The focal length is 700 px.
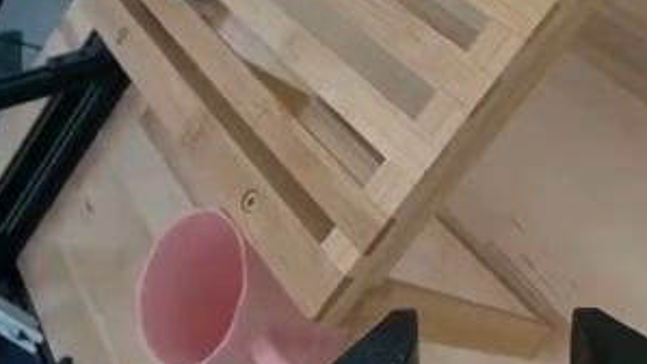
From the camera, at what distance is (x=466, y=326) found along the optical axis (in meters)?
0.29

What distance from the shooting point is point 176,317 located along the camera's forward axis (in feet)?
1.38

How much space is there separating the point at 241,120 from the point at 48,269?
0.46 metres

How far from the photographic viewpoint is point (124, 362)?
1.897 ft

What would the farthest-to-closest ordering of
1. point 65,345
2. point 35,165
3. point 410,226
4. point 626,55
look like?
point 35,165, point 65,345, point 626,55, point 410,226

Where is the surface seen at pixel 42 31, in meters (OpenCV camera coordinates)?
(-0.338, -0.183, 0.938)

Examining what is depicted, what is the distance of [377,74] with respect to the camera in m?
0.26

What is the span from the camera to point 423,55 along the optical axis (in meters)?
0.23

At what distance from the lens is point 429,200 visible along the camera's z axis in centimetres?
22.4

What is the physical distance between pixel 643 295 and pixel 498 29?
0.18m

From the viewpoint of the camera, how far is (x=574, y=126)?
369mm

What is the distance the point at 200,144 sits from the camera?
0.975 feet

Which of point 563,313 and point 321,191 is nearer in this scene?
point 321,191

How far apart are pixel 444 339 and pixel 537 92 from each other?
0.17 meters

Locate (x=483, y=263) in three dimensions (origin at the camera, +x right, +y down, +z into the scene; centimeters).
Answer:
(8.9, 4.5, 38.3)

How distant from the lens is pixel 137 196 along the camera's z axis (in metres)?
0.63

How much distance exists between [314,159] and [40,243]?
54.0 centimetres

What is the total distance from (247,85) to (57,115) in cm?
48.4

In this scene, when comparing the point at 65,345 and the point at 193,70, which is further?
the point at 65,345

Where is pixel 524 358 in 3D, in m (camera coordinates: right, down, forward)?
(0.103, 0.090, 0.347)

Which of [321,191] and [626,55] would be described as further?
[626,55]

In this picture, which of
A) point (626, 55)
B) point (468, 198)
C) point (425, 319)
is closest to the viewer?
point (425, 319)

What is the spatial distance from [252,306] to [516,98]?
198 millimetres
